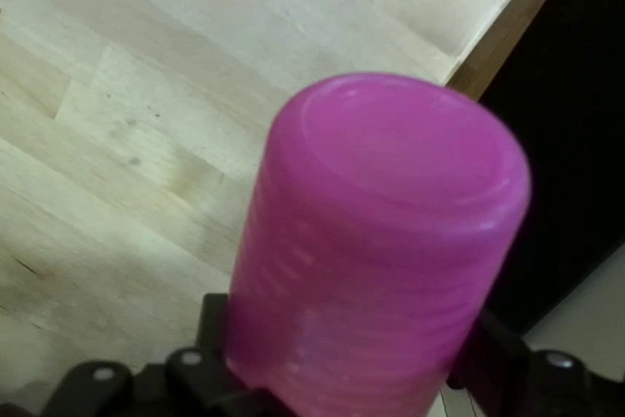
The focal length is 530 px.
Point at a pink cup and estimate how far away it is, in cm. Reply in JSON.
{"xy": [393, 187], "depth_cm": 11.2}
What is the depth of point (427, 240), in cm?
11.0
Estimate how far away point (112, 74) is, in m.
0.24
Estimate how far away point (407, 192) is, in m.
0.11
